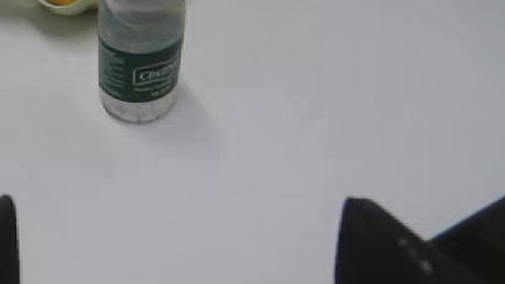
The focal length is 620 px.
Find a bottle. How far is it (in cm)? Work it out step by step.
Pixel: (142, 12)
Edge pixels: (100, 10), (184, 10)
Apparent size = 184 − 100 = 84 px
Physical size ≈ 5.5 cm
Distance = focal length × physical size / apparent size = 620 × 5.5 / 84 = 40.6 cm
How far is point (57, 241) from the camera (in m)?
0.396
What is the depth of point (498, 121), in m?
0.496
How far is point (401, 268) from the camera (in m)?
0.090
